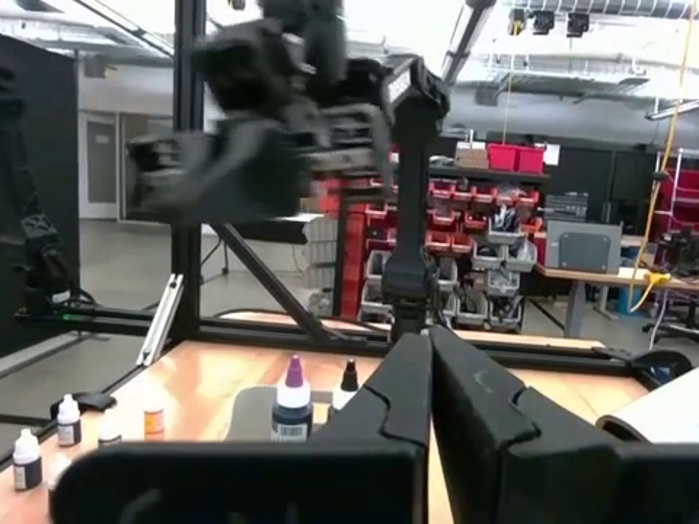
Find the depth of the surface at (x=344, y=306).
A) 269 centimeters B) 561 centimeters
A
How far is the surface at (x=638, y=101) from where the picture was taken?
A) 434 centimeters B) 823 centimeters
A
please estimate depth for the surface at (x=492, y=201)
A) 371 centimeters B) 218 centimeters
B
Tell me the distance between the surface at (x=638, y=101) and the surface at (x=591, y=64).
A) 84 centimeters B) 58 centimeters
B
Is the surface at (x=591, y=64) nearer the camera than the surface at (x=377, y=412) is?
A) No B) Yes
A
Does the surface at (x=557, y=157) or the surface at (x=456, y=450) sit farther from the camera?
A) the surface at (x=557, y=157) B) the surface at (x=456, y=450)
A
